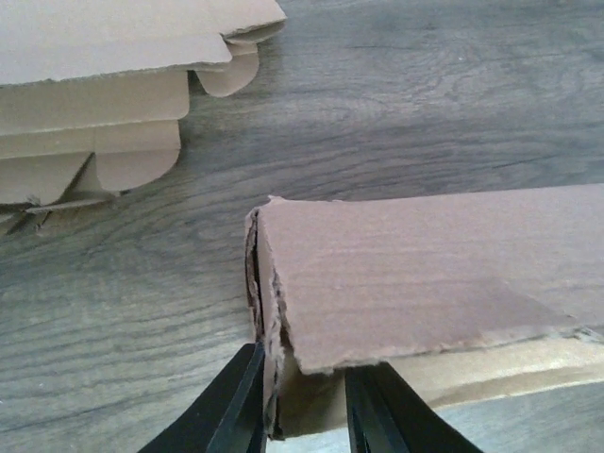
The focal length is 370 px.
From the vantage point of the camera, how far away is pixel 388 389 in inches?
2.61

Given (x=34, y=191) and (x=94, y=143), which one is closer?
(x=34, y=191)

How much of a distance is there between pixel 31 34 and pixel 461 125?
0.353 metres

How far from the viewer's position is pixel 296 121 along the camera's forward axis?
12.66 inches

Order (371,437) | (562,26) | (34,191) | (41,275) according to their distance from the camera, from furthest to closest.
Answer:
(562,26)
(41,275)
(34,191)
(371,437)

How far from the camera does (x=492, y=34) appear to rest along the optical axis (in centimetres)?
37.8

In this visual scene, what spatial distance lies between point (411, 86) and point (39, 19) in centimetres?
30.5

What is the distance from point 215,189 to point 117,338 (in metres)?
0.130

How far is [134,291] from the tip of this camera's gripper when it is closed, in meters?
0.213

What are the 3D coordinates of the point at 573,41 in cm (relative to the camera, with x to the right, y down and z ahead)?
(28.6, -20.2, 39.2)

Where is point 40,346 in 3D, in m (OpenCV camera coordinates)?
(-0.182, 0.080, 0.250)

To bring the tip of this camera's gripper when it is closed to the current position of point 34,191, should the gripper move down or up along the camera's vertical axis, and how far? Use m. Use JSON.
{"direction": "up", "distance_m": 0.059}

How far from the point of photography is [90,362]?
0.252 m

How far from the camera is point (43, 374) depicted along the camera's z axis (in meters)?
0.246

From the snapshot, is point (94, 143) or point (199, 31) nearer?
point (94, 143)

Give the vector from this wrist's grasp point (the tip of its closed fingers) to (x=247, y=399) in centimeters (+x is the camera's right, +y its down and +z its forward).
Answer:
(-1.2, -0.2, -2.5)

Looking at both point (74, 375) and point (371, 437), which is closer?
point (371, 437)

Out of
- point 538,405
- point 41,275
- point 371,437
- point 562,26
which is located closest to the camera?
point 371,437

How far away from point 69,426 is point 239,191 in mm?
199

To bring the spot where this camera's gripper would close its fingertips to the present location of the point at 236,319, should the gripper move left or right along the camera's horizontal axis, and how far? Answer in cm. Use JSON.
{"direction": "left", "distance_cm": 5.2}

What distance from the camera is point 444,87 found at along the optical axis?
353 mm

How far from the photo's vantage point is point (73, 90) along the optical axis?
258mm

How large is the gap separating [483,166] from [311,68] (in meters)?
0.181

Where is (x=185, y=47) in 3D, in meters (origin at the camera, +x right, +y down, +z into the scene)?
(-0.091, -0.138, 0.279)

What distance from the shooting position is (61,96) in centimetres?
25.5

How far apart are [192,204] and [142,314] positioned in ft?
0.294

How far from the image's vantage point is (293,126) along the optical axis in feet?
1.049
